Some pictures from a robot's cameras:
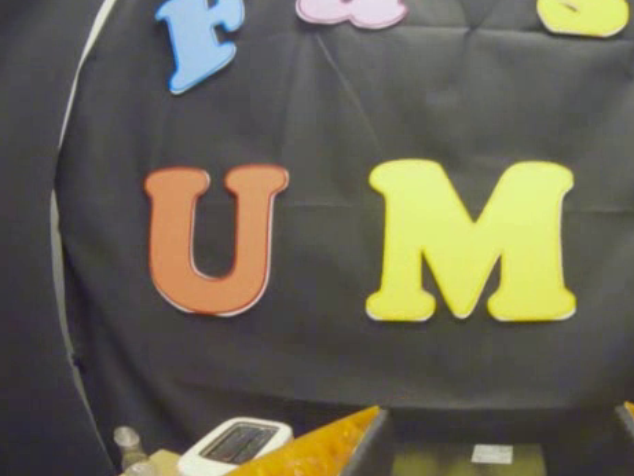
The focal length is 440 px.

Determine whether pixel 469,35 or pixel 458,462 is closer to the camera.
Pixel 469,35 and pixel 458,462 differ in depth, and the closer of them is pixel 458,462.
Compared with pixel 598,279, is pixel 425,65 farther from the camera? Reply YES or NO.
YES
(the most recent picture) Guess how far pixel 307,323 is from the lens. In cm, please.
The depth at pixel 307,323 is 77.3 centimeters.
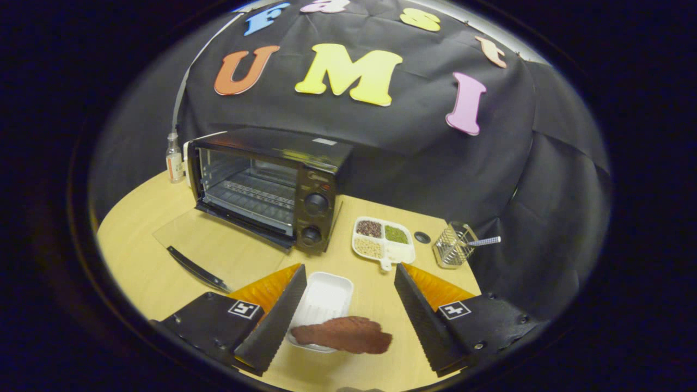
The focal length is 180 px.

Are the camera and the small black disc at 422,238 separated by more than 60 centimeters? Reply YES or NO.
NO
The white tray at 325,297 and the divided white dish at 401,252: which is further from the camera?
Depth comparison of the white tray at 325,297 and the divided white dish at 401,252: the farther is the divided white dish.
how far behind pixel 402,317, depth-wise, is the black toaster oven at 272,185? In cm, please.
Measured from the camera, the black toaster oven at 272,185 sits behind pixel 402,317 by 21.7 centimeters.
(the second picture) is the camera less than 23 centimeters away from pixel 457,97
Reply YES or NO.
NO
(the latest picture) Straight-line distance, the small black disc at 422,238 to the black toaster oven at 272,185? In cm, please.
As the crow flies, the small black disc at 422,238 to the black toaster oven at 272,185 is 44.8 centimeters.
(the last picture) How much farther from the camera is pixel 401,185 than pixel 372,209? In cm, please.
Relative to pixel 372,209, pixel 401,185 is further back by 10.9 centimeters.
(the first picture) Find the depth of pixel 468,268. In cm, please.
The estimated depth of pixel 468,268 from the camera is 69.2 centimeters.
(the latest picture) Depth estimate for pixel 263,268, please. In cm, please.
The camera is separated from pixel 263,268 by 26.5 centimeters.
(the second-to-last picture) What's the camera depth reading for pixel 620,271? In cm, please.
From the lens, pixel 620,271 is about 59.2 centimeters away.
